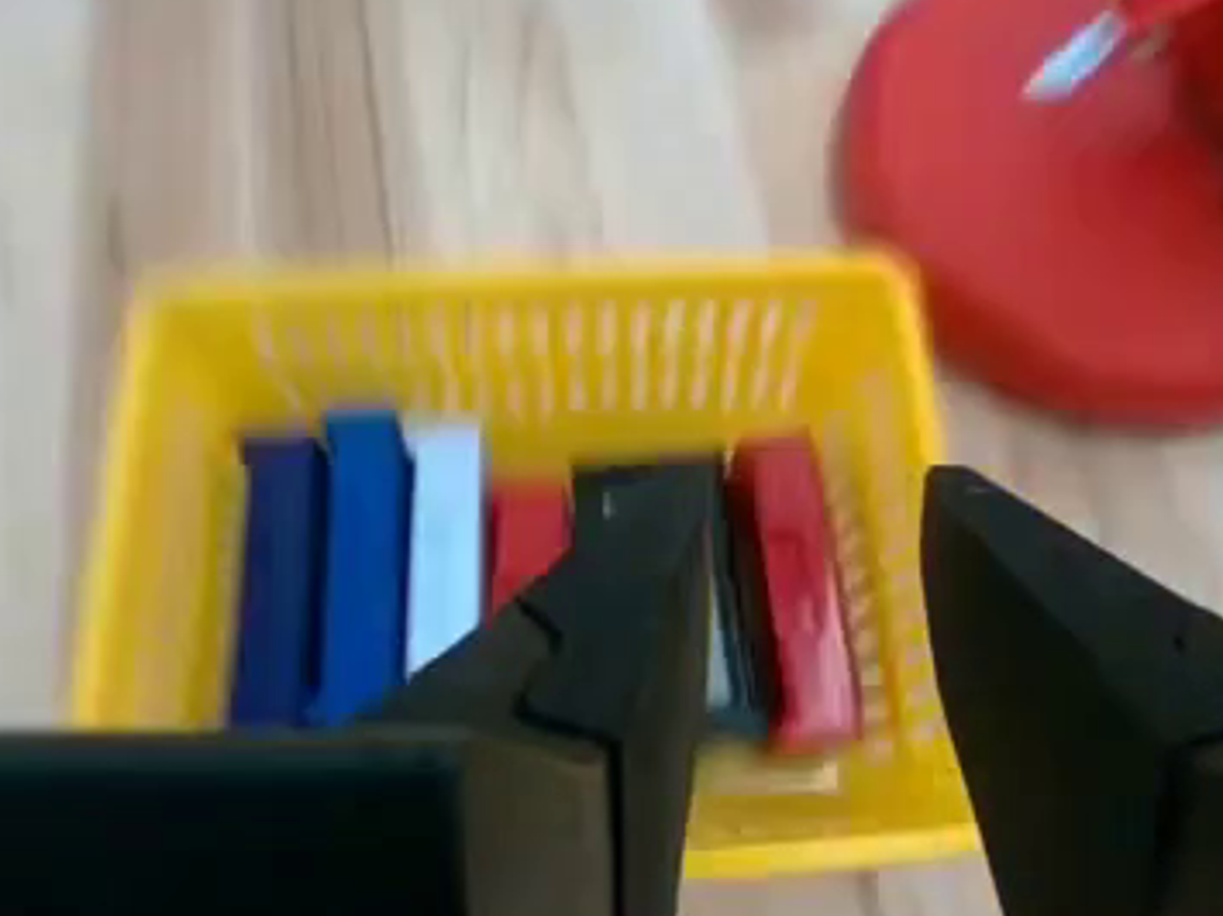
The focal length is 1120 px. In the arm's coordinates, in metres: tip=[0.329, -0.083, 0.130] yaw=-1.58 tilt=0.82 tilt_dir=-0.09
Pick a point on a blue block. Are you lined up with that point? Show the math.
Blue block: at (363, 559)
Where the gripper would land if lowered vertically: (701, 711)
Error right in the picture ≈ -0.067 m
Error up in the picture ≈ 0.022 m
Picture right, in the arm's axes = (cos(yaw), sin(yaw)) = (cos(-1.58), sin(-1.58)) = (-0.009, -1.000)
Picture up, in the arm's axes = (-sin(yaw), cos(yaw)) = (1.000, -0.009)
Move = error right × picture right + error up × picture up = -0.067 × (-0.009, -1.000) + 0.022 × (1.000, -0.009) = (0.023, 0.067) m
New position = tip + move = (0.329, -0.083) + (0.023, 0.067) = (0.352, -0.016) m
Distance to move = √(0.023² + 0.067²) = 0.071 m
Lined up (within 0.02 m)? 0.071 ≥ 0.02, so no
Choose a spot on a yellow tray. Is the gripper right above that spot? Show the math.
Yellow tray: at (618, 363)
Where the gripper would land if lowered vertically: (701, 711)
Error right in the picture ≈ -0.021 m
Error up in the picture ≈ 0.069 m
Picture right, in the arm's axes = (cos(yaw), sin(yaw)) = (cos(-1.58), sin(-1.58)) = (-0.009, -1.000)
Picture up, in the arm's axes = (-sin(yaw), cos(yaw)) = (1.000, -0.009)
Move = error right × picture right + error up × picture up = -0.021 × (-0.009, -1.000) + 0.069 × (1.000, -0.009) = (0.069, 0.020) m
New position = tip + move = (0.329, -0.083) + (0.069, 0.020) = (0.398, -0.063) m
Distance to move = √(0.069² + 0.020²) = 0.072 m
Lined up (within 0.02 m)? 0.072 ≥ 0.02, so no
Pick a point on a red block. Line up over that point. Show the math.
Red block: at (776, 501)
Where the gripper would land if lowered vertically: (701, 711)
Error right in the picture ≈ 0.013 m
Error up in the picture ≈ 0.036 m
Picture right, in the arm's axes = (cos(yaw), sin(yaw)) = (cos(-1.58), sin(-1.58)) = (-0.009, -1.000)
Picture up, in the arm's axes = (-sin(yaw), cos(yaw)) = (1.000, -0.009)
Move = error right × picture right + error up × picture up = 0.013 × (-0.009, -1.000) + 0.036 × (1.000, -0.009) = (0.036, -0.013) m
New position = tip + move = (0.329, -0.083) + (0.036, -0.013) = (0.365, -0.096) m
Distance to move = √(0.036² + (-0.013)²) = 0.038 m
Lined up before moving (within 0.02 m)? 0.038 ≥ 0.02, so no
